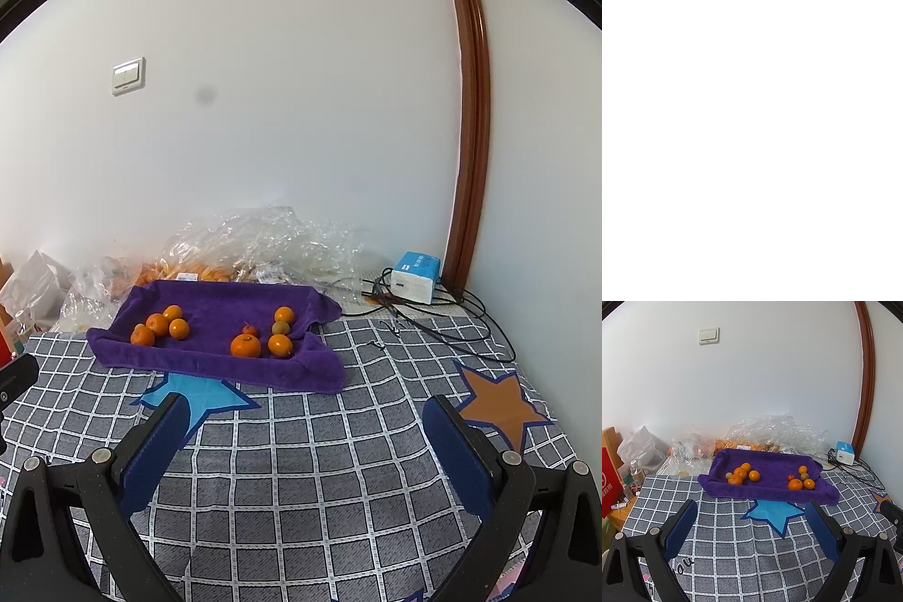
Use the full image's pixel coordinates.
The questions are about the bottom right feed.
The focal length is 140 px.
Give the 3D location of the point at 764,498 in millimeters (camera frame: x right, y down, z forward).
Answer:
(32, 122, 361)

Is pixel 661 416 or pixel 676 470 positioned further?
pixel 661 416

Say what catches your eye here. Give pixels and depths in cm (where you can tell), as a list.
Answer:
- blue star (774,514): 32.5 cm
- checked cloth (730,544): 24.1 cm
- purple towel (772,486)

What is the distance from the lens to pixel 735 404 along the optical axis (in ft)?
1.969

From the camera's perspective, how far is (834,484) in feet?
1.387

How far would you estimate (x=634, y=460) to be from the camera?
477 millimetres

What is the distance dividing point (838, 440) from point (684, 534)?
0.819m

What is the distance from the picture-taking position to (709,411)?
0.607 metres

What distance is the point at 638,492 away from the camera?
51.4 centimetres

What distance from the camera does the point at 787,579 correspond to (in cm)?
17.3

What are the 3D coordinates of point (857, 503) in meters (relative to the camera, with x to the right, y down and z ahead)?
(0.325, 0.153, 0.329)

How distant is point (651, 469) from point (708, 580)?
56.2 centimetres

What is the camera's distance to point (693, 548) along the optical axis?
8.63 inches

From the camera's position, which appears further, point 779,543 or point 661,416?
point 661,416

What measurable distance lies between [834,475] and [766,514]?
12.29 inches

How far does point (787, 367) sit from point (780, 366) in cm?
3.3

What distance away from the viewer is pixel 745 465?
0.458m

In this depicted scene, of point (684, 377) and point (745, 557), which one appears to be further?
point (684, 377)
